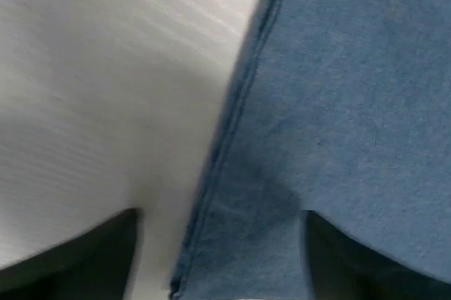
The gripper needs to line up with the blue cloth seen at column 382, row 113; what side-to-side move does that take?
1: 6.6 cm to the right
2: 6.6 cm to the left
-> 1: 6.6 cm to the right
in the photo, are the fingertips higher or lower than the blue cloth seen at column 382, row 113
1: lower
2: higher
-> 1: lower
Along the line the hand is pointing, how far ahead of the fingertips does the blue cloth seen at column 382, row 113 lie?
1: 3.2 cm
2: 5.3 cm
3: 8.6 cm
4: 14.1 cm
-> 1: 3.2 cm
